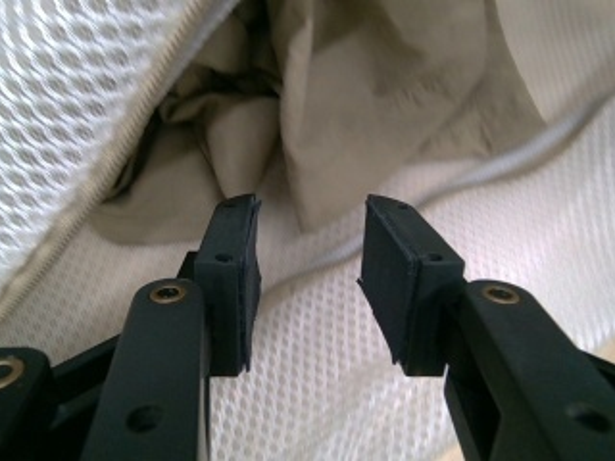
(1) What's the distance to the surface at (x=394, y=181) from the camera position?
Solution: 17.2 centimetres
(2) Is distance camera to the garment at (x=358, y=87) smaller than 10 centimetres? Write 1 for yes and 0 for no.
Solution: 0
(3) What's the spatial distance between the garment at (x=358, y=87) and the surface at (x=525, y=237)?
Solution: 9.0 centimetres
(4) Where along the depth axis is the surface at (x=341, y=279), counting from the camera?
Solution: 14.7 centimetres
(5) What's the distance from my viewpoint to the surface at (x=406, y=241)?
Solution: 8.1 centimetres
